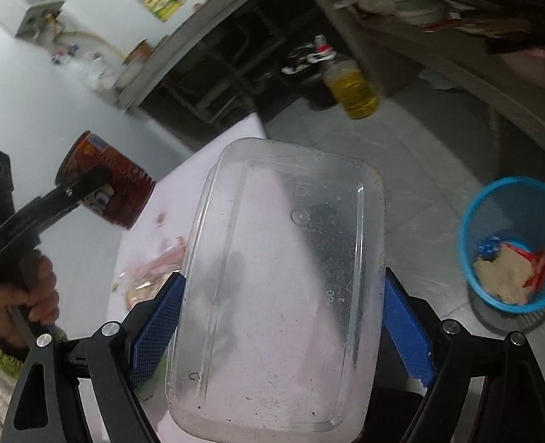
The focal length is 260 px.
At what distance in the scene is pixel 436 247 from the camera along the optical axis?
0.597 metres

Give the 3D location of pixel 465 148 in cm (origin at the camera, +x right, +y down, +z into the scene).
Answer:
(60.3, -21.8, 63.4)

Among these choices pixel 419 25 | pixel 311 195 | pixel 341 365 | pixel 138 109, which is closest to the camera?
pixel 341 365

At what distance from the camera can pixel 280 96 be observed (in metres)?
1.516

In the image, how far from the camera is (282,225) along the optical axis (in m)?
0.116

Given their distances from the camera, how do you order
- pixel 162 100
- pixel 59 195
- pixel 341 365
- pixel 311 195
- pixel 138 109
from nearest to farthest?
pixel 341 365
pixel 311 195
pixel 59 195
pixel 138 109
pixel 162 100

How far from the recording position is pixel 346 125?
1064 millimetres

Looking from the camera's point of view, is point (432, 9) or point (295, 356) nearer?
point (295, 356)

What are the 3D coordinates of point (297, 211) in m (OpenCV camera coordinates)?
(0.011, -0.004, 0.118)

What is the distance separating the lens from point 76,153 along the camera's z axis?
175 mm

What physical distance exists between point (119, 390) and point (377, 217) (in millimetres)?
121

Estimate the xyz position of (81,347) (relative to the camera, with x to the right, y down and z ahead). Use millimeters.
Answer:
(-62, 42, 61)

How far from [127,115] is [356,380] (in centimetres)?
138.9

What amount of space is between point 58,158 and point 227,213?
0.919m

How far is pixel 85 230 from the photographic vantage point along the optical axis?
26.09 inches

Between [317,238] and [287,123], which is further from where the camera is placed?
[287,123]

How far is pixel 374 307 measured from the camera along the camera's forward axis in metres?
0.103

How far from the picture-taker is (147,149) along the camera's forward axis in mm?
1125

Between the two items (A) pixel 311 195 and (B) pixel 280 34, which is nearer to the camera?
(A) pixel 311 195

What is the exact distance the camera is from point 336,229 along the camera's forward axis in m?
0.116

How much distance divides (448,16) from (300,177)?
0.688m

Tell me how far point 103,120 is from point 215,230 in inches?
46.34

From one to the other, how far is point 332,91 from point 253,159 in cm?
103.3
